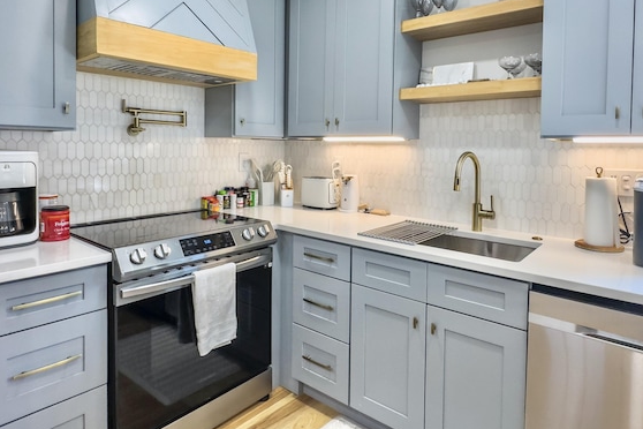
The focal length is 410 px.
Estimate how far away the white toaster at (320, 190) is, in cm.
268.2
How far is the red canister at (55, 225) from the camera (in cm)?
174.8
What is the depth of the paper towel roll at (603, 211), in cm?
170.0
